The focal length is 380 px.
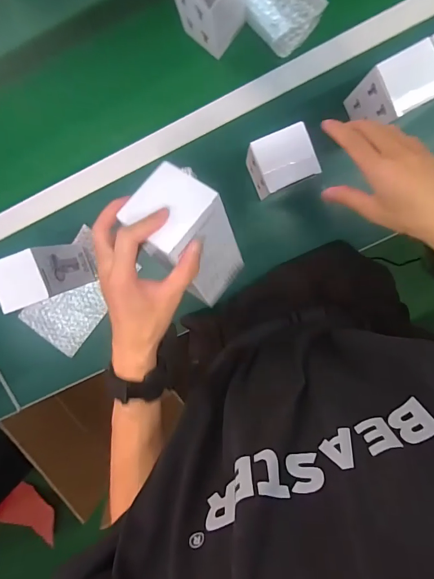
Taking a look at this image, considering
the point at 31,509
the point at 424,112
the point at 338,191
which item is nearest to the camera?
the point at 338,191

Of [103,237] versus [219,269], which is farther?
[219,269]

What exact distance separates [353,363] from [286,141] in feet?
0.954

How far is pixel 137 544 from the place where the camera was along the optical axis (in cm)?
27.1

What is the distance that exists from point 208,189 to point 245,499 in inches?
9.60

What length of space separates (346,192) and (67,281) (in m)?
0.428

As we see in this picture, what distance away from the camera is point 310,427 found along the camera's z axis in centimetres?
29.6

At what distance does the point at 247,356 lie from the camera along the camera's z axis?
0.433 metres

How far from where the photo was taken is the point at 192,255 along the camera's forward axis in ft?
1.133

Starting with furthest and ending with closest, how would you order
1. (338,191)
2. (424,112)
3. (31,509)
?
(31,509), (424,112), (338,191)

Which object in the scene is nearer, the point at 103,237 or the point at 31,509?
the point at 103,237

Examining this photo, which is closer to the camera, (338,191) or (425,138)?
(338,191)

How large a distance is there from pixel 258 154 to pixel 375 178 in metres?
0.182

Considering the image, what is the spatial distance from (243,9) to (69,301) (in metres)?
0.567

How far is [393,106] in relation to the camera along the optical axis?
45.4 centimetres

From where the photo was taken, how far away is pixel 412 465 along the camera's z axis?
0.781 feet

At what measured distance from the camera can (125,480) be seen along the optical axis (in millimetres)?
392

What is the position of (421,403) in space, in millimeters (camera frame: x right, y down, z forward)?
(146, 81, 270)

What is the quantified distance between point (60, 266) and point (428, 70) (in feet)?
1.849

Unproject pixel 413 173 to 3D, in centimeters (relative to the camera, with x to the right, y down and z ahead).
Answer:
(17.0, -10.1, 31.6)

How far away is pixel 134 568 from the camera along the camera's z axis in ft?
0.855

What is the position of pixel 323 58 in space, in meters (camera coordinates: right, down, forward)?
(0.178, -0.386, 0.600)

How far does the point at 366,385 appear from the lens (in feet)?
1.019
